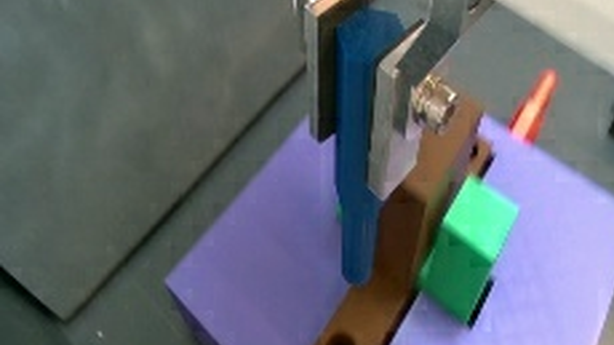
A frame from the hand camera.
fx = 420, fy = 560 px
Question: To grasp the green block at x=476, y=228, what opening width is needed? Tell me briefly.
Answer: My estimate is 0.030 metres.

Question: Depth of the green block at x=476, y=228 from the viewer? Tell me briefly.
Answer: Approximately 0.216 metres.

